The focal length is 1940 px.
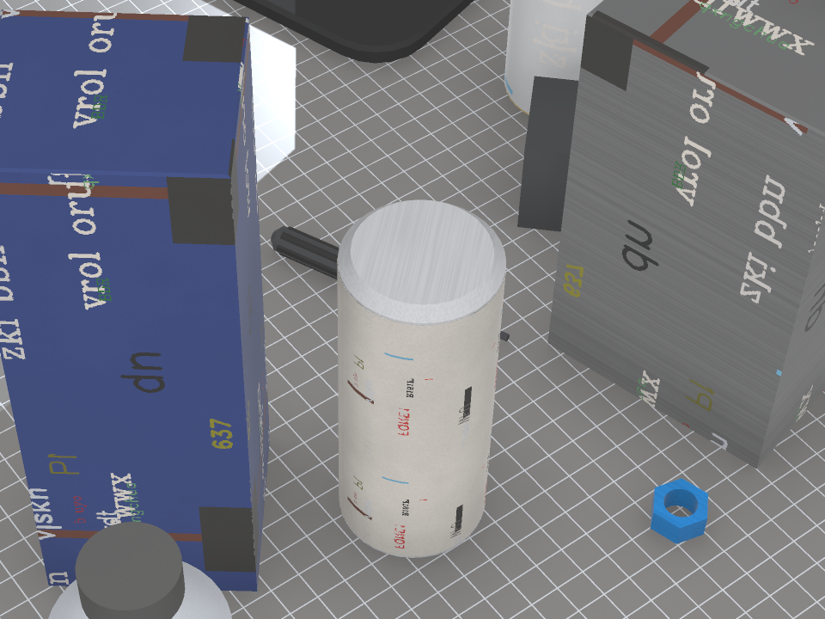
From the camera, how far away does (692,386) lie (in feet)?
2.34

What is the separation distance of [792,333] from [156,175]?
24.5 centimetres

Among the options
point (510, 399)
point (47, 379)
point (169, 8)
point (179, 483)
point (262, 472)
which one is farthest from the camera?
point (169, 8)

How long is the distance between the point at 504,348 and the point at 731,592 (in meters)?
0.14

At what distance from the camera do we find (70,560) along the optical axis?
0.67m

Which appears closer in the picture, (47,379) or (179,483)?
(47,379)

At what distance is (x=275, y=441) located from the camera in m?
0.72

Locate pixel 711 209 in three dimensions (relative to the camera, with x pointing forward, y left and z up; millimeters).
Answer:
(650, -100, 34)

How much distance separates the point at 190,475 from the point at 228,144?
138mm

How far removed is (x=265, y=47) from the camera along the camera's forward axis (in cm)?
86.9

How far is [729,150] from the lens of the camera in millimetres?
627

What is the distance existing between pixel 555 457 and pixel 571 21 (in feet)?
0.61

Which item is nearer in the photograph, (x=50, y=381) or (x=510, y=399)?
(x=50, y=381)

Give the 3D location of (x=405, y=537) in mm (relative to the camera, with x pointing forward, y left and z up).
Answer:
(675, 3, -80)

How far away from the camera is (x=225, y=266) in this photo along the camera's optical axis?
55.2 cm

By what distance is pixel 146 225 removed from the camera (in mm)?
540

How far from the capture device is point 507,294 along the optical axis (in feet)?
2.54
